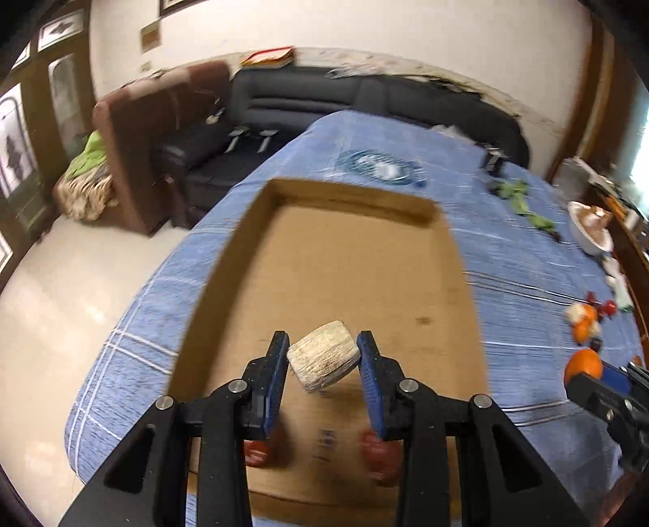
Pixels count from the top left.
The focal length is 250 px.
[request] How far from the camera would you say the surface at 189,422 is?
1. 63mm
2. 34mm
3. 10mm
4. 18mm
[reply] 1
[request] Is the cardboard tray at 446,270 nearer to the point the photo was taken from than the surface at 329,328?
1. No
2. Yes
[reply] 1
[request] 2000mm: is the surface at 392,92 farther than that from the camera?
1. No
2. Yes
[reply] 1
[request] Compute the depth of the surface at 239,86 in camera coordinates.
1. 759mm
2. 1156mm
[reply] 2
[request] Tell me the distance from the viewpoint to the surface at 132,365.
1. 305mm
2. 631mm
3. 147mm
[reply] 3
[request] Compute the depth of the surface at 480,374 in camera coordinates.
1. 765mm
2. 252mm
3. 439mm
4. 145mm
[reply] 4
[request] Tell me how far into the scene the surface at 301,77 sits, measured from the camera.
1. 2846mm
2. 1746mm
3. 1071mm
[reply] 3
